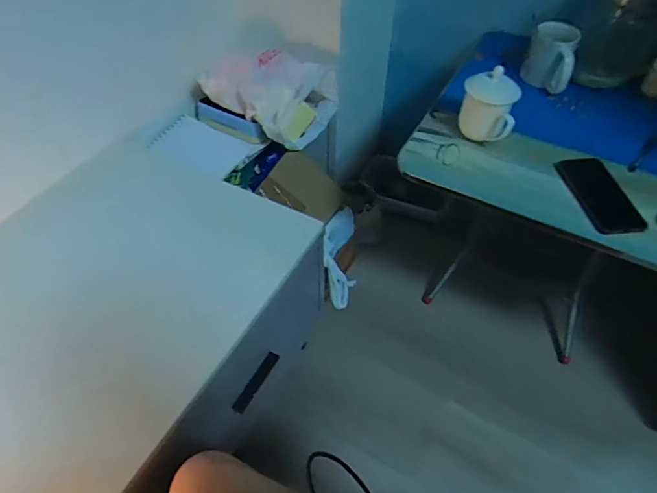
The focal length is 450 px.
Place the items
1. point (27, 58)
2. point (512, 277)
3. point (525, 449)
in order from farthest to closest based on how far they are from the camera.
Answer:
point (512, 277) > point (525, 449) > point (27, 58)

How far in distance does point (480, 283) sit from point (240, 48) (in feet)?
2.816

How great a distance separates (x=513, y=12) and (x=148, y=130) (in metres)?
0.861

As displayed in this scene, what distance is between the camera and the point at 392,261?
1.346m

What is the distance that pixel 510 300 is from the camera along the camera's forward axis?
1225mm

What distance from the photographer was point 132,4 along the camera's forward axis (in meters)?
0.905

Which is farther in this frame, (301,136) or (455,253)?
(455,253)

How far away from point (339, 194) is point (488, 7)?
0.588 metres

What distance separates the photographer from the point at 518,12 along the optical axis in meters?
0.979

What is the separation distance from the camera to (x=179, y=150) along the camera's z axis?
101.3 centimetres

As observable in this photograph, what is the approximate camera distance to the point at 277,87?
3.125 ft

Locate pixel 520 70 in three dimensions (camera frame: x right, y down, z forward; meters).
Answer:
(0.404, -0.371, 0.944)

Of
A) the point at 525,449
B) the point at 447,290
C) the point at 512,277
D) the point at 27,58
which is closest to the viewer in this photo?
the point at 27,58

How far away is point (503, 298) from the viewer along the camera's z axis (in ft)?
4.080

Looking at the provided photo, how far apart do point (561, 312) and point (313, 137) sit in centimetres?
76.9

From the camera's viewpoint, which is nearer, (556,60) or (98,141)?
(556,60)

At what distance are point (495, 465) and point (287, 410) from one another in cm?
46.6

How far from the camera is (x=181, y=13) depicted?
929 mm

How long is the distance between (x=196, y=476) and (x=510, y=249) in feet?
2.851

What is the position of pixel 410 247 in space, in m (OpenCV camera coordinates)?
(0.237, 0.003, 1.301)

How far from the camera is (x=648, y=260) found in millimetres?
679

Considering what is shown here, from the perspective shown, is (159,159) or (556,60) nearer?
(556,60)

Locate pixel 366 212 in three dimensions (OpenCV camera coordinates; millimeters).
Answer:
(113, -102, 1341)
